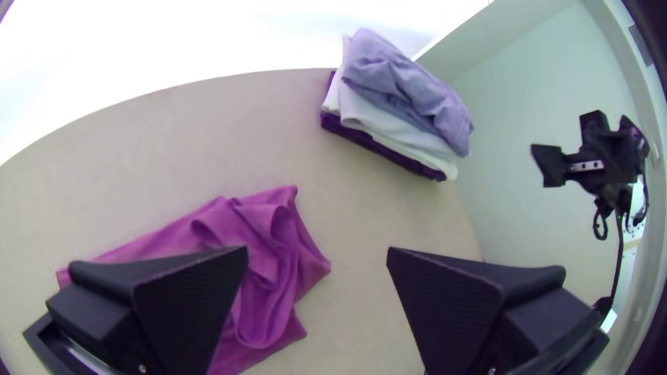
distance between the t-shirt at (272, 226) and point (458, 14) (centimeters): 90.2
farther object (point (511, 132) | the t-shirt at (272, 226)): point (511, 132)
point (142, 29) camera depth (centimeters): 21.0
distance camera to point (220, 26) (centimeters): 29.5
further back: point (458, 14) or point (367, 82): point (458, 14)
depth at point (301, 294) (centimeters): 30.1
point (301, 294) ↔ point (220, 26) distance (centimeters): 42.7
